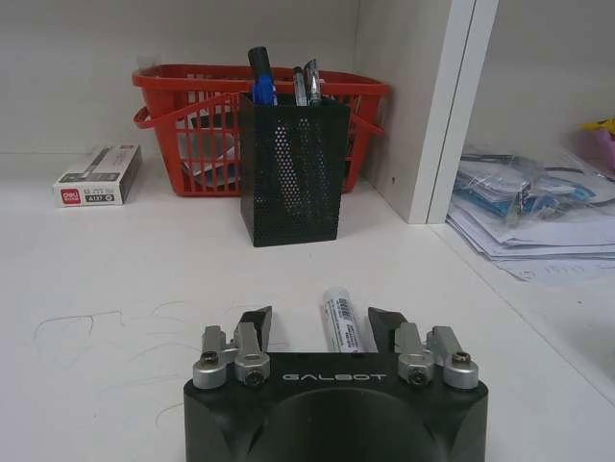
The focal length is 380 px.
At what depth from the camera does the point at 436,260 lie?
299 mm

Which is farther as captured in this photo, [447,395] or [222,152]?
[222,152]

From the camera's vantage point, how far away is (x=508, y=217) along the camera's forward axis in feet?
1.09

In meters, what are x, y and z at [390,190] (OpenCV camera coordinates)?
(0.092, -0.046, 0.395)

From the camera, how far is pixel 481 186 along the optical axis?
13.99 inches

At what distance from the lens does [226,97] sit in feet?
1.06

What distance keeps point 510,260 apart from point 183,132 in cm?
30.4

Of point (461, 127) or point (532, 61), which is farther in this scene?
point (532, 61)

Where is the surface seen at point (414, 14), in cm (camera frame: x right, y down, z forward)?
(10.0, -19.6, 33.4)

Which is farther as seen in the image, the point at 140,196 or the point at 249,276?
the point at 140,196

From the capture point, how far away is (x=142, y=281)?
25.6 centimetres

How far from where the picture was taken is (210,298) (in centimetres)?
24.3

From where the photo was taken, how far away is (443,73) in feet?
0.98

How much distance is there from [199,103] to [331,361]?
26.5cm

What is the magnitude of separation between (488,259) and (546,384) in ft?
0.42

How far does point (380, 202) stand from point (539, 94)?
0.37 metres

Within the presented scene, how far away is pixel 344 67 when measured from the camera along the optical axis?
51.2cm

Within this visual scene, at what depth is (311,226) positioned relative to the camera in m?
0.31

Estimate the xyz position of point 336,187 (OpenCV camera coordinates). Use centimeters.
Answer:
(2.7, -3.7, 30.1)

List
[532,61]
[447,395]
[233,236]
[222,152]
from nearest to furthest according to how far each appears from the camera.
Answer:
[447,395]
[233,236]
[222,152]
[532,61]

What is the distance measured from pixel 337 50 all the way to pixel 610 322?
42.7 centimetres

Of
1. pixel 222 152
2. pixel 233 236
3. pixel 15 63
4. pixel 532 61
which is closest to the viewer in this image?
pixel 233 236

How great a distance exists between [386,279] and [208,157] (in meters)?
0.21
